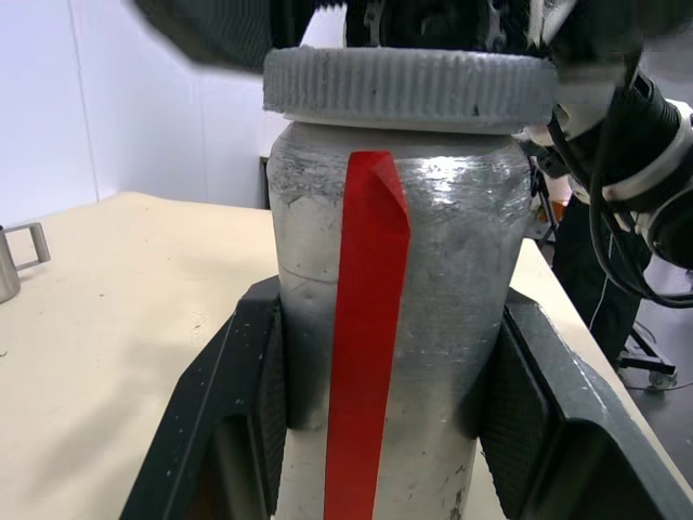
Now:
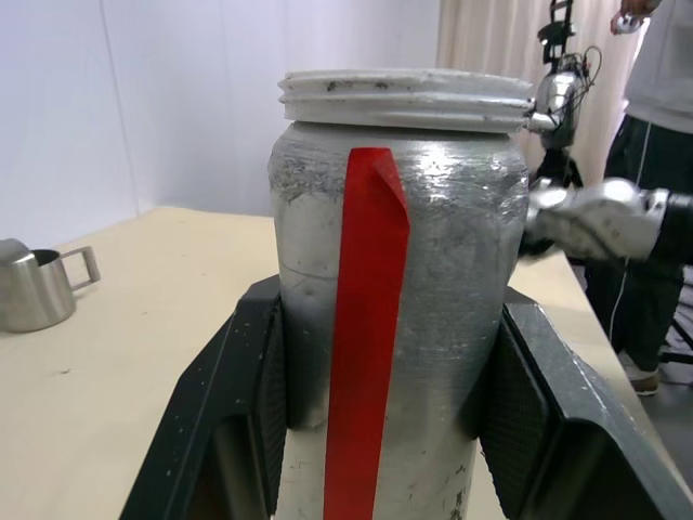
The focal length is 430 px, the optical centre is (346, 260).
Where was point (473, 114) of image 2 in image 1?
moved
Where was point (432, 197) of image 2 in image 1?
moved
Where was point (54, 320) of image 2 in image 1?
out of view
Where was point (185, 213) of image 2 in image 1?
[149, 201]
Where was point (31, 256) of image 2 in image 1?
out of view
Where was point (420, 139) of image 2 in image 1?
moved
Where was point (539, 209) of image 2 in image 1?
hidden
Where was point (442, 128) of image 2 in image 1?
on the gripper
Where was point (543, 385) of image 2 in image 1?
on the gripper
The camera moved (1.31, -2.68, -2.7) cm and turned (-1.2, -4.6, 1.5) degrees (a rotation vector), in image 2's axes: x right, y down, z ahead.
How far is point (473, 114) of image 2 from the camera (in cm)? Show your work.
Same point in image 1: it moved, so can't triangulate
Depth by eye ≈ 6.3 cm
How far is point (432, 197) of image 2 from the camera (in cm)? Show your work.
Same point in image 1: it moved, so can't triangulate
Depth by eye ≈ 6.2 cm
